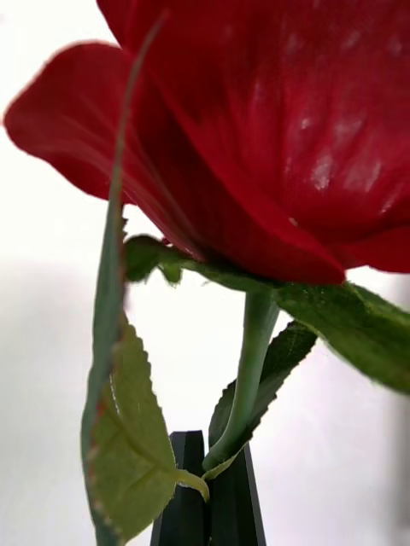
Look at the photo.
> Quick one: depth of the surface at x=24, y=18? In cm, please. Answer in a sentence.
The distance between the lens and the surface at x=24, y=18 is 27.8 centimeters.
> depth from camera for the surface at x=15, y=462
In cm, please. Answer in a sentence.
In camera coordinates, the surface at x=15, y=462 has a depth of 31.0 centimeters.
> Estimate depth: the surface at x=366, y=404. In cm, please. Answer in a sentence.
From the lens, the surface at x=366, y=404 is about 29.0 centimeters away.
> What is the distance between the surface at x=200, y=336 and the surface at x=366, y=404, measured point to point? In cm, please. Answer in a sentence.
In the real scene, the surface at x=200, y=336 and the surface at x=366, y=404 are separated by 15.7 centimeters, point to point.
> How far off is the surface at x=200, y=336 from whoever took this picture? In cm, please. Answer in a sentence.
The surface at x=200, y=336 sits 29.2 centimeters from the camera.
> At what distance from the camera does the surface at x=316, y=458 appear? In cm, please. Answer in a sentence.
The surface at x=316, y=458 is at a depth of 29.6 centimeters.
